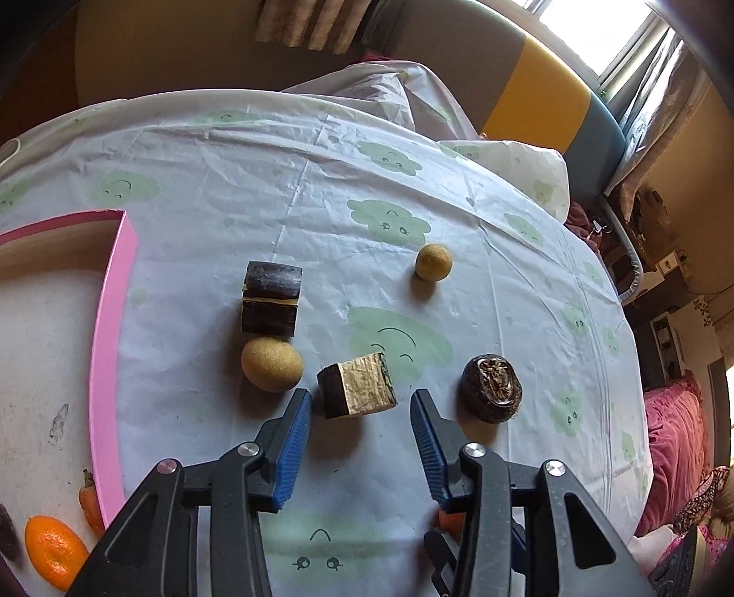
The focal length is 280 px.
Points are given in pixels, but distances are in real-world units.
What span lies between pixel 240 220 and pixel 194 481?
0.152 meters

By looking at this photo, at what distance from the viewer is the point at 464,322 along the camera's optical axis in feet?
0.620

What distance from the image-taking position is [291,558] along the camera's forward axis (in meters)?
0.094

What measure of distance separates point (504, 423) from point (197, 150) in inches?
12.25

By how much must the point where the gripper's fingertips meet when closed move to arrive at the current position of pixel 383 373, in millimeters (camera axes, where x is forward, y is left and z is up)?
(-9, -10, 12)

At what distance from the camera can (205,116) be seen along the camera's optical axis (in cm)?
18.6

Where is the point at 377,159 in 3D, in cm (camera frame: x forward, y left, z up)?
(23.6, -1.6, 15.2)

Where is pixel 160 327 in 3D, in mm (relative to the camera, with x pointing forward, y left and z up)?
(120, 104, -4)

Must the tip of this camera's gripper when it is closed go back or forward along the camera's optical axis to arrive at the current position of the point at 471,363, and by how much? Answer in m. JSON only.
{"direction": "forward", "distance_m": 0.029}

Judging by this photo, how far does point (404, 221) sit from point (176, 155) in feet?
0.646

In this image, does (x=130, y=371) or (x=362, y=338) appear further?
(x=362, y=338)

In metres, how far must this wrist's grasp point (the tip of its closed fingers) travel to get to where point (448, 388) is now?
0.063

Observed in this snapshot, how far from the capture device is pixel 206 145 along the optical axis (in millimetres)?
176

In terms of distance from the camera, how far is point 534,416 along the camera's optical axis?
0.580ft

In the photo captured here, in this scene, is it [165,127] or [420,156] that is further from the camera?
[420,156]

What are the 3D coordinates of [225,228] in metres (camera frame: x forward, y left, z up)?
(0.156, 0.085, 0.057)

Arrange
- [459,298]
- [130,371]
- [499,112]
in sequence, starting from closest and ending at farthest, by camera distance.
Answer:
1. [130,371]
2. [459,298]
3. [499,112]

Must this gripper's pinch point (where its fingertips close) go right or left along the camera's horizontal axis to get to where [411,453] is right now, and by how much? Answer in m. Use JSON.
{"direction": "right", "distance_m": 0.027}

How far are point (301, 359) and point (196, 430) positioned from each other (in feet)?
0.203

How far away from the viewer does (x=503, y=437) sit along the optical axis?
0.160m

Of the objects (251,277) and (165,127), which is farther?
(165,127)

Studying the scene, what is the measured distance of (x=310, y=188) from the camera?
0.193 meters

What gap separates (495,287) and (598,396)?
18.7 cm

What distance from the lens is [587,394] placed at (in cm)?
21.4

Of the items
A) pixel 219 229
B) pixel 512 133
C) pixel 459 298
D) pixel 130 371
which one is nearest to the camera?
pixel 130 371

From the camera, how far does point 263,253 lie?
158mm

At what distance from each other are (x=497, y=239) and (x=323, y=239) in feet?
0.589
